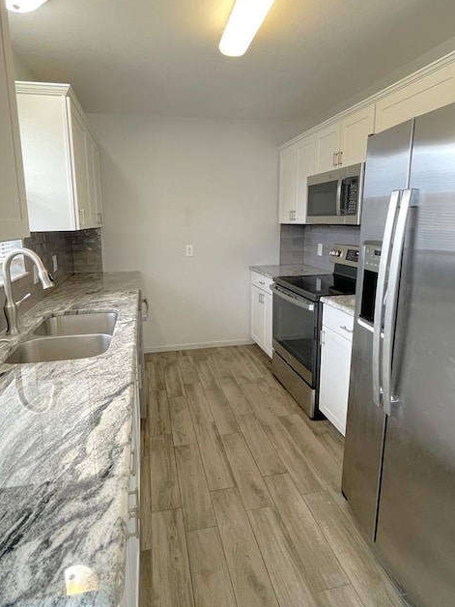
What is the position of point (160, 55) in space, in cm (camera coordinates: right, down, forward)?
(-44, -163, 190)

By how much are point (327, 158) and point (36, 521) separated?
2.77 m

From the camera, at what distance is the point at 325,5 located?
150 cm

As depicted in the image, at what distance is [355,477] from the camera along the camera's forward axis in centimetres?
168

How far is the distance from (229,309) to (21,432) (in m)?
2.97

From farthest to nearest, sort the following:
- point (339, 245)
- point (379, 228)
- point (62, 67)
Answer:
1. point (339, 245)
2. point (62, 67)
3. point (379, 228)

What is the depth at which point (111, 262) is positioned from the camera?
328 cm

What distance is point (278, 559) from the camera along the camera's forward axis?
155 centimetres

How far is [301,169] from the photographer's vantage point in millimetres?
2983

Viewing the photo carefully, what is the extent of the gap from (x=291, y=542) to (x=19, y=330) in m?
1.66

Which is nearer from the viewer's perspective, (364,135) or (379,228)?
(379,228)

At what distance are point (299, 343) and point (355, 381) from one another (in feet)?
3.20

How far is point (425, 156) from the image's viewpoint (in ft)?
3.62

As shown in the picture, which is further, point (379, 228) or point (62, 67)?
point (62, 67)

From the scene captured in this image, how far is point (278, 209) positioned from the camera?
11.8 feet

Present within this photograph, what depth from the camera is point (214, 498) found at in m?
1.84

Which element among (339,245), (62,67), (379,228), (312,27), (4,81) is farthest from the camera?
(339,245)

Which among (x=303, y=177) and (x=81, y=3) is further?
(x=303, y=177)

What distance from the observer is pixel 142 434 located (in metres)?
2.31

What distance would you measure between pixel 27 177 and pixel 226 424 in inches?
83.5

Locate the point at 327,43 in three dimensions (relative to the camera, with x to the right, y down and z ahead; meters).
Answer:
(0.61, -1.61, 1.85)

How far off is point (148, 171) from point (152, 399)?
2.22 metres

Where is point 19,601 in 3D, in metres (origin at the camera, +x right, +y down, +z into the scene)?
(-0.31, 0.43, 0.49)
